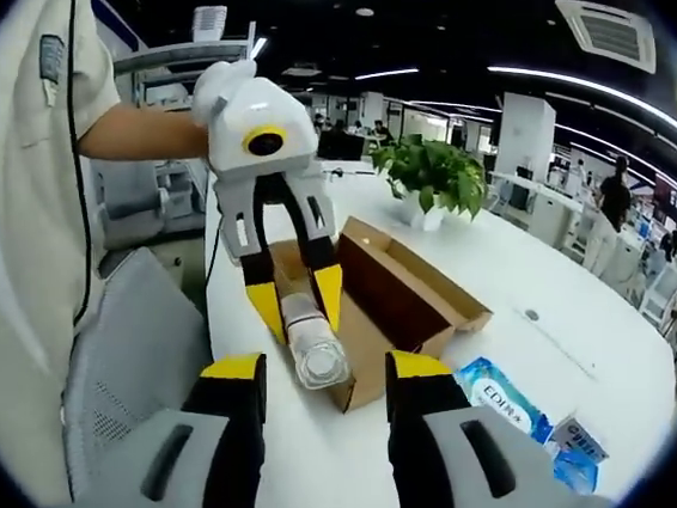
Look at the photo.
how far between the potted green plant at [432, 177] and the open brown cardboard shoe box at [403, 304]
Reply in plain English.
About 43.3 cm.
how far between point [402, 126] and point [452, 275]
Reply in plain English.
About 631.6 cm.
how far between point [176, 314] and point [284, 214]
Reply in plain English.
About 55.2 cm.
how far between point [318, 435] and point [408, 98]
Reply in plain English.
About 694.7 cm.
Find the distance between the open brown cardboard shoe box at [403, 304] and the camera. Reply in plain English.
About 36.7 cm from the camera.
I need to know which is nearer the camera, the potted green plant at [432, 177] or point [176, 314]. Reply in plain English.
Point [176, 314] is closer.
